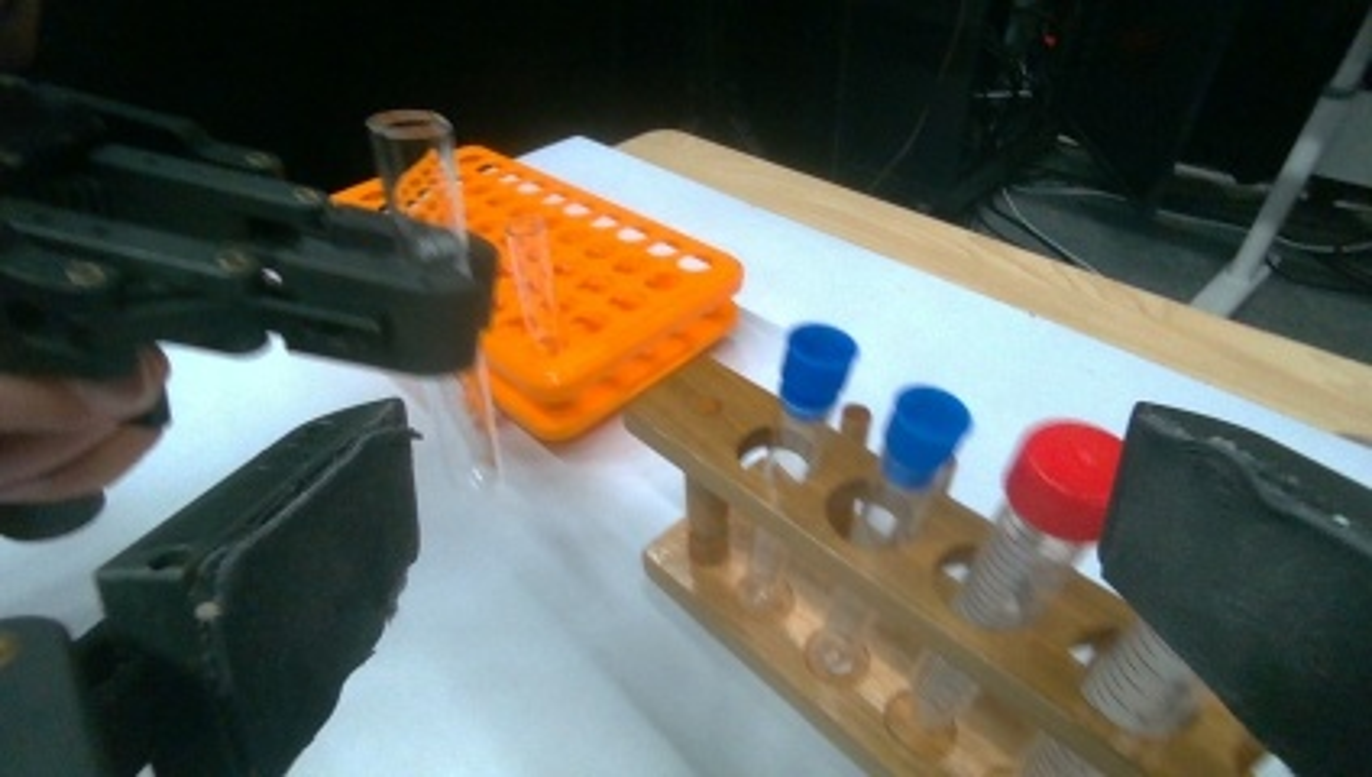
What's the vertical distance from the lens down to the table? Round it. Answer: 9 inches
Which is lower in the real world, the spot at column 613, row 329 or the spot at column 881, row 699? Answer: The spot at column 881, row 699
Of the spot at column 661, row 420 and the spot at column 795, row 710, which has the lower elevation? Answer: The spot at column 795, row 710
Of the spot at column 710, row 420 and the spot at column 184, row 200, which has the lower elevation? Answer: The spot at column 710, row 420
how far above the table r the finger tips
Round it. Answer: 6 inches
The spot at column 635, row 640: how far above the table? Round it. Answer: 0 inches
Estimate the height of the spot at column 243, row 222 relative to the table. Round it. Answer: 6 inches
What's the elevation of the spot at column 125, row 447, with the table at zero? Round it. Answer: 4 inches
